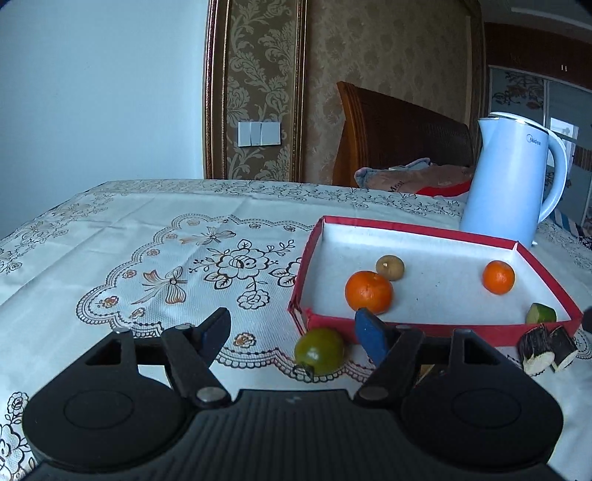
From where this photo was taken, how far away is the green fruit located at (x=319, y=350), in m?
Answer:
0.175 m
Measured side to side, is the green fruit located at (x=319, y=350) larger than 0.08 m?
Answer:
no
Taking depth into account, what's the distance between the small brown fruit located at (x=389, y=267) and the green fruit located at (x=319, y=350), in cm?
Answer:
14.7 cm
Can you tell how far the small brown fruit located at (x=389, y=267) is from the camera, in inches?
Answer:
11.2 in
